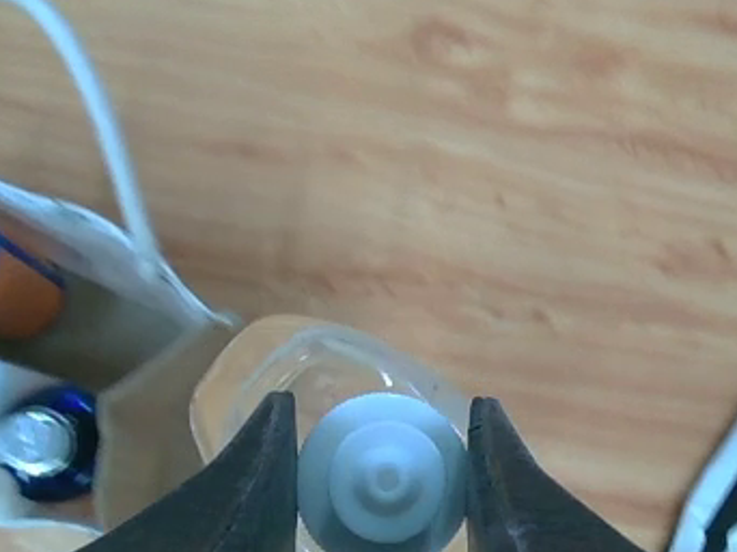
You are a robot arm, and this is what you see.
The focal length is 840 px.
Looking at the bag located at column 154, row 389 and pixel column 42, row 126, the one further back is pixel column 42, row 126.
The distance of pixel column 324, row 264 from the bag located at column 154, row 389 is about 18.0 cm.
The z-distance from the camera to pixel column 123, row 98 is 57.6 cm.
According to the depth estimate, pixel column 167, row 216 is 56.1 cm from the camera.
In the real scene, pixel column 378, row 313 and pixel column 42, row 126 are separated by 25.3 cm, point to point.
